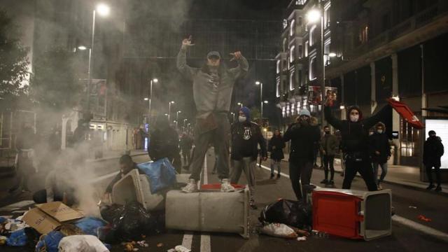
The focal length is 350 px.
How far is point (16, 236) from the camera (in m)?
3.807
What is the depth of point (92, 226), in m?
4.027
